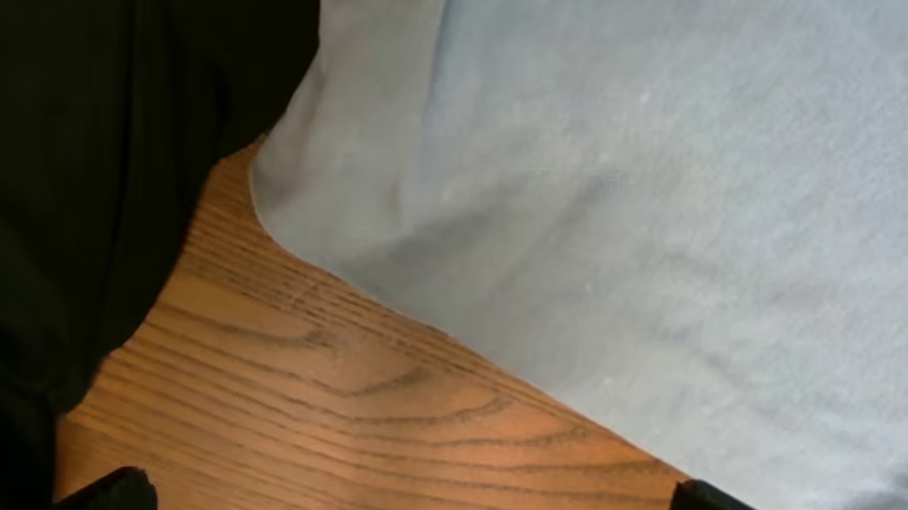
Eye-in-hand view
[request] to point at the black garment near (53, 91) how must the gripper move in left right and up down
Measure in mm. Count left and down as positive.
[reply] (+106, -50)
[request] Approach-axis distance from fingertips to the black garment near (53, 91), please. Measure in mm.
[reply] 110
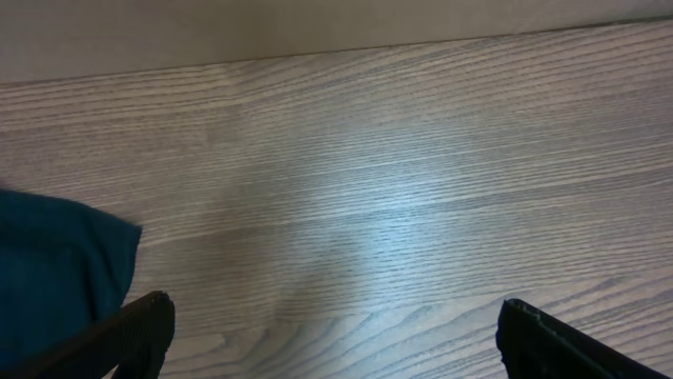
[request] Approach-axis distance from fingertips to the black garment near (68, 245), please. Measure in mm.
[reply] 170
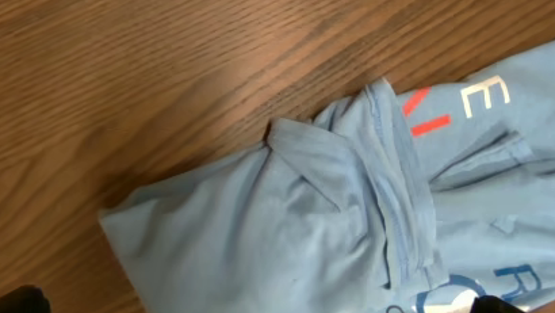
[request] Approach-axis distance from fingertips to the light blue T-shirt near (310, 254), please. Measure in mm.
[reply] 184
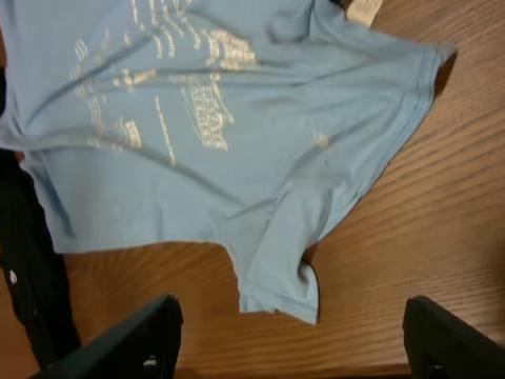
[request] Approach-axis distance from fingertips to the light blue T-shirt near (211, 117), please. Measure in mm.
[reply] 319
